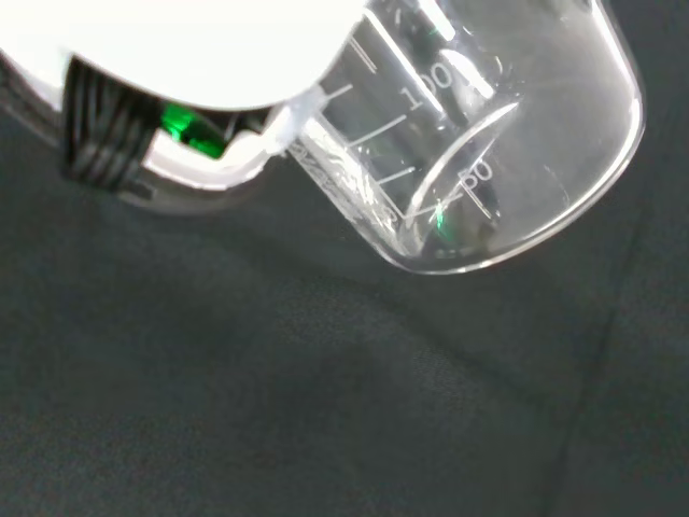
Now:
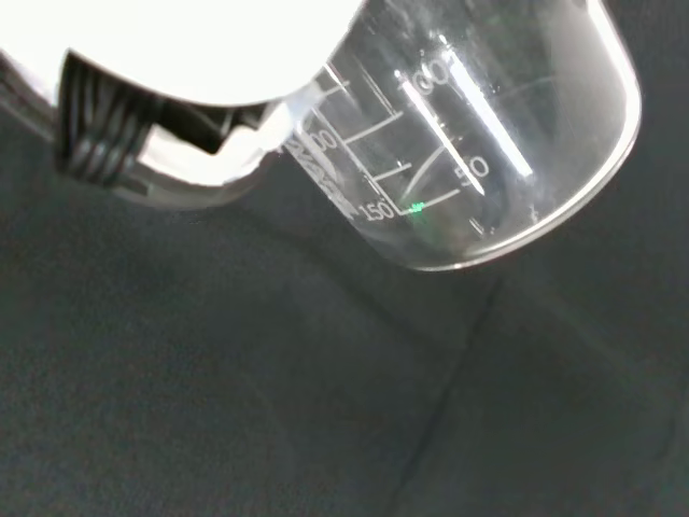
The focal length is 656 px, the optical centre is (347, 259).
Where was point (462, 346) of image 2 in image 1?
[574, 396]
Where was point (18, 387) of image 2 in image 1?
[85, 458]
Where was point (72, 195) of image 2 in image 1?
[129, 258]
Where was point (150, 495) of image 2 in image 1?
out of view
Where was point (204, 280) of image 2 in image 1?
[269, 336]
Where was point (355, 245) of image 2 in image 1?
[431, 288]
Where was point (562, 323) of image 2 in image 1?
out of view
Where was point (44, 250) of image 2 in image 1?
[105, 314]
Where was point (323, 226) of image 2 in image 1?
[392, 271]
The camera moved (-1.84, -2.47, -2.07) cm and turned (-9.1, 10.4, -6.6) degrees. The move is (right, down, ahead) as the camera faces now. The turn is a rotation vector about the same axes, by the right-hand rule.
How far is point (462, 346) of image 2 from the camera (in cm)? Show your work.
In image 1: (574, 396)
Lens distortion: small
With the camera's turn undone = (574, 396) rotated by (9.1, -10.4, 6.6) degrees = (434, 303)
Shift in y = 303 - 346 = -43 px
Pixels from centre = 303 - 259 = 44 px
Depth = (focal length * move down - pixels from centre * move ahead) / shift = (656 * (-2.47) - 44 * (-2.07)) / (-43) = (-1620.32 - (-91.08)) / (-43) = -1529.24 / (-43) = 35.6 cm
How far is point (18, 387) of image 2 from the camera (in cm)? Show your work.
In image 1: (85, 458)
Lens distortion: small
With the camera's turn undone = (85, 458) rotated by (9.1, -10.4, 6.6) degrees = (-71, 322)
Shift in x = -71 - 18 = -89 px
Pixels from centre = -71 - 347 = -418 px
Depth = (focal length * move right - pixels from centre * move ahead) / shift = (656 * (-1.84) - (-418) * (-2.07)) / (-89) = (-1207.04 - 865.26) / (-89) = -2072.3 / (-89) = 23.3 cm
